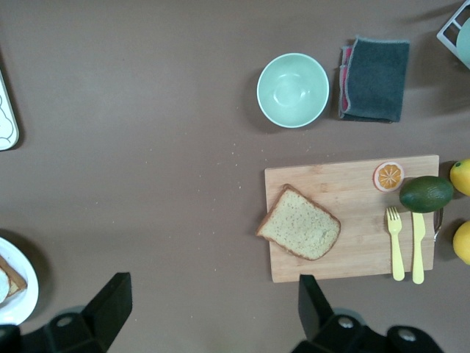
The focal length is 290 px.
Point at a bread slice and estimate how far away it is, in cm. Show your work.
Position in the image: (301, 226)
Edge pixels: (271, 208), (332, 245)
Size in pixels = sqrt((332 - 271)**2 + (245 - 208)**2) = 71 px
Actual size ~ 14.1 cm
Distance from the camera = focal length * actual size / size in pixels = 290 * 14.1 / 71 = 57.6 cm
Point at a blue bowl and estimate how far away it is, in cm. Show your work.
Position in the image: (292, 90)
Edge pixels: (293, 53), (293, 127)
Size in pixels = 127 - 53 = 74 px
Actual size ~ 12.1 cm
Distance from the camera = focal length * actual size / size in pixels = 290 * 12.1 / 74 = 47.4 cm
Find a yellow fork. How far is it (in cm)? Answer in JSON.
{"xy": [393, 222], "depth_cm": 54.6}
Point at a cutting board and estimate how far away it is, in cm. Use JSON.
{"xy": [341, 187], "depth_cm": 54.4}
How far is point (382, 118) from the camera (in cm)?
50.8
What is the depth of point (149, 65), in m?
0.518
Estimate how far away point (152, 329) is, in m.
0.627
